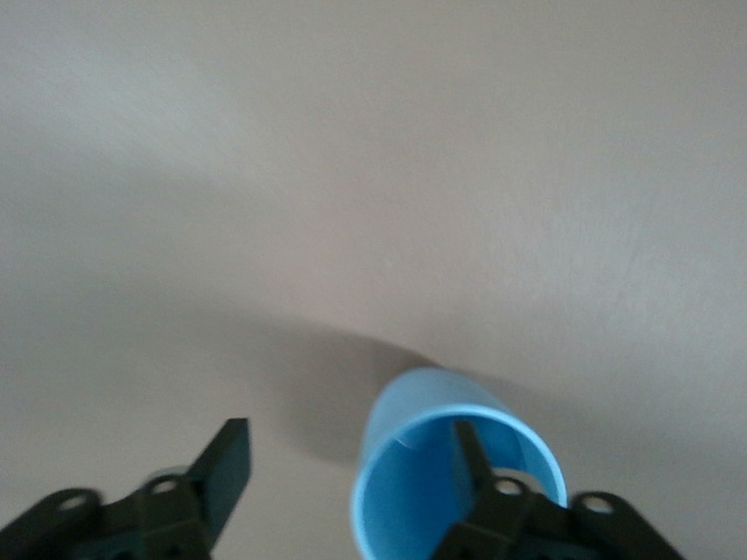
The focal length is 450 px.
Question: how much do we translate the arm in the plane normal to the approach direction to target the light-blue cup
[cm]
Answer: right 2.2 centimetres and down 3.7 centimetres

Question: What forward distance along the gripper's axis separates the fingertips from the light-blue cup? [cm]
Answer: 3.0 centimetres

